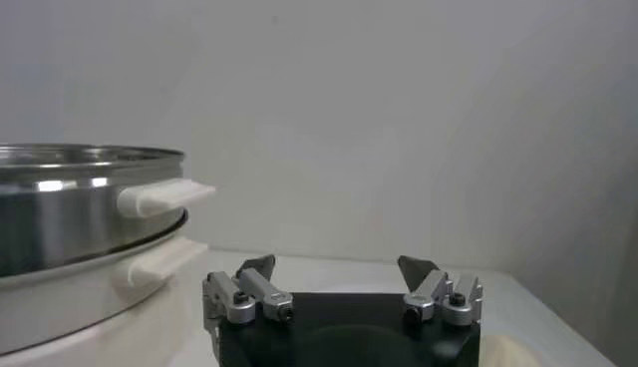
<question>Of the surface at <36, 235> and the surface at <567, 265>, which is a longer way from the camera?</question>
<answer>The surface at <567, 265></answer>
<question>Not the pixel distance, the real one: how far is the surface at <60, 115> from the surface at <377, 124>? No need to be exact.</question>
<answer>About 0.66 meters</answer>
<question>How far away from the viewer does the surface at <60, 115> sit? No need to be exact.</question>
<answer>About 0.68 meters</answer>
<question>Depth estimate for the surface at <377, 124>, please. No need to be exact.</question>
<answer>About 0.61 meters</answer>
<question>What distance separates the surface at <160, 22> from the camera? No need to be exact.</question>
<answer>About 0.63 meters</answer>
<question>please estimate depth for the surface at <209, 87>
No need to be exact.</question>
<answer>About 0.64 meters</answer>
